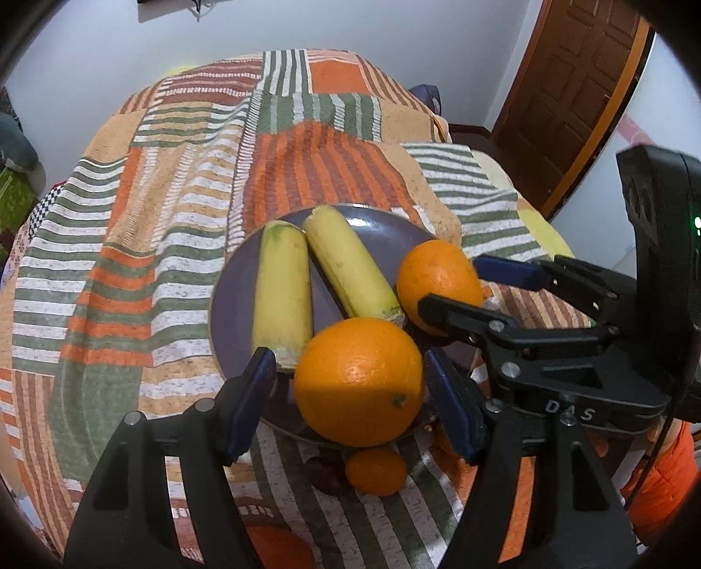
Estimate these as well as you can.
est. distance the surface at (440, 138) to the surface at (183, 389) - 22.2 in
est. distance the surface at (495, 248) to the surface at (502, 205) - 2.6 in
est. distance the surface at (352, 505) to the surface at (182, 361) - 5.5 in
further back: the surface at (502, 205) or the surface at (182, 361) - The surface at (502, 205)
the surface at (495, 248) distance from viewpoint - 10.1 in
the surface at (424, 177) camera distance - 11.5 in
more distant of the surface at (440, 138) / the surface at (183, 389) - The surface at (440, 138)
